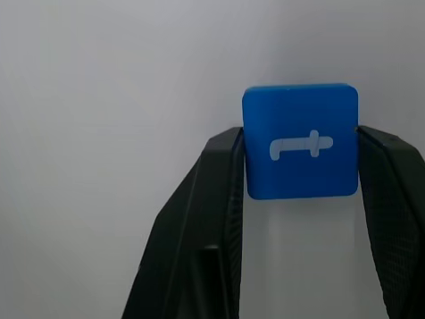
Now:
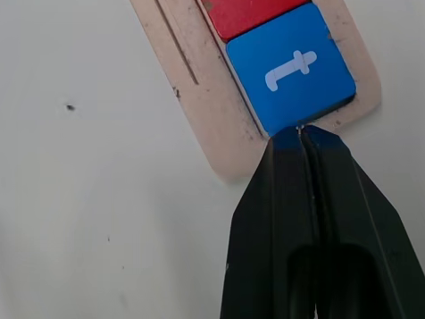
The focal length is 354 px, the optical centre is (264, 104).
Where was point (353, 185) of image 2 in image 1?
on the gripper
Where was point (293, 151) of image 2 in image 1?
on the gripper
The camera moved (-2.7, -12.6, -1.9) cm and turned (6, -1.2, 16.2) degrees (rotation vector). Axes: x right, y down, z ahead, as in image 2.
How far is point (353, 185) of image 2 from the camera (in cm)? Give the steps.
Same point in image 1: it moves with the camera, so can't triangulate
Depth by eye ≈ 6.9 cm
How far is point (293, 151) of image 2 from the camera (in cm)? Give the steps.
Same point in image 1: it moves with the camera, so can't triangulate
Depth by eye ≈ 7.8 cm
